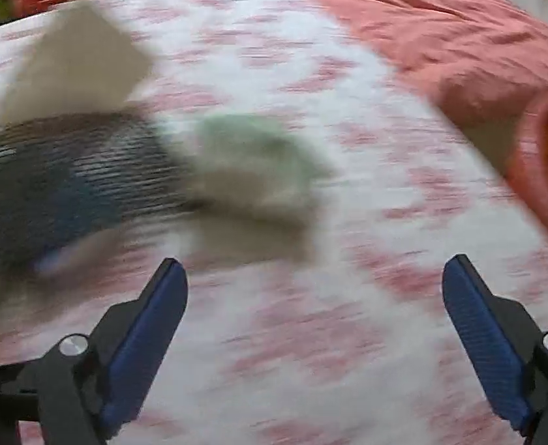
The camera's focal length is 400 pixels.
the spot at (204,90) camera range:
26.3cm
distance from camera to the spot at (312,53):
29.9cm
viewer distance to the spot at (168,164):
21.4cm
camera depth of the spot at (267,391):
15.2cm
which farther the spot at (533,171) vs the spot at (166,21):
the spot at (166,21)
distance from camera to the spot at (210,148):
17.8cm
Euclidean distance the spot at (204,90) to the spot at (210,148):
10.4cm
